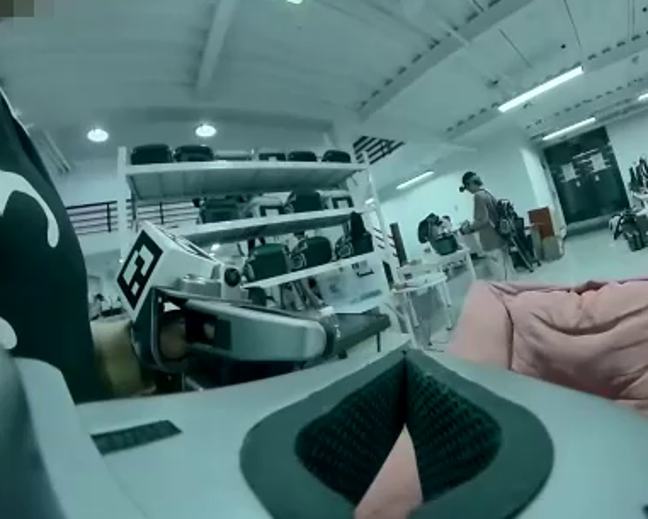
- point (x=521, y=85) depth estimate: 8.2 feet
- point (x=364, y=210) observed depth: 7.8 feet
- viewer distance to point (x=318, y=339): 0.6 feet
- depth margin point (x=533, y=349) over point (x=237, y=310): 0.8 feet
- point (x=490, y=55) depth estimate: 6.5 feet
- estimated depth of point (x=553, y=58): 6.0 feet
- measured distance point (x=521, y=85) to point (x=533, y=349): 13.8 feet
